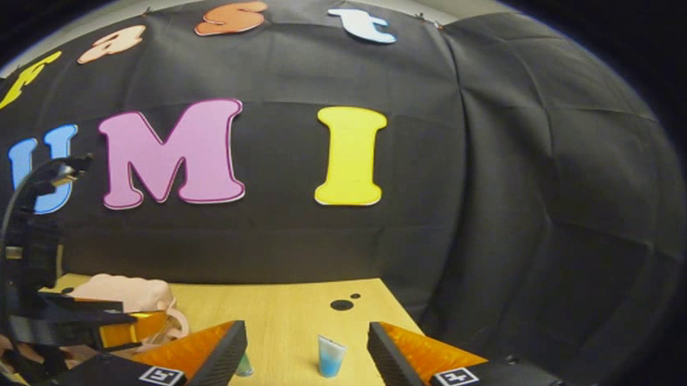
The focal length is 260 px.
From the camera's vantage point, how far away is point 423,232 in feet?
2.352

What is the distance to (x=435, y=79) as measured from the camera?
672 millimetres

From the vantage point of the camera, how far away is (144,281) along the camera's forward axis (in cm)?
36.9

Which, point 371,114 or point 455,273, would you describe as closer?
point 371,114

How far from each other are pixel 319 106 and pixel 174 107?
1.116 ft

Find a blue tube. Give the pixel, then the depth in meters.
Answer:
(331, 356), 0.286 meters

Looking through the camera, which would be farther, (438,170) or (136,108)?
(438,170)

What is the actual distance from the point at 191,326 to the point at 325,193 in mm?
471

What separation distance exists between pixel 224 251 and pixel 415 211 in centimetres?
52.3

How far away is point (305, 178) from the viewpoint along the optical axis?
0.587 metres

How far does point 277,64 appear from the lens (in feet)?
1.748

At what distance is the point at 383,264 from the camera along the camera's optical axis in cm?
70.0

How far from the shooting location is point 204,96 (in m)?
0.487

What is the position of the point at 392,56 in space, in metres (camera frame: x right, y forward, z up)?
(0.156, 0.623, 0.446)

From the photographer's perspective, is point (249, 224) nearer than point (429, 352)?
No

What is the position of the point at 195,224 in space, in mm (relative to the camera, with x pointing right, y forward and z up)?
(-346, 523, -76)

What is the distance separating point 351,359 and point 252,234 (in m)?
0.392

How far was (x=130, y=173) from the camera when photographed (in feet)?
1.441
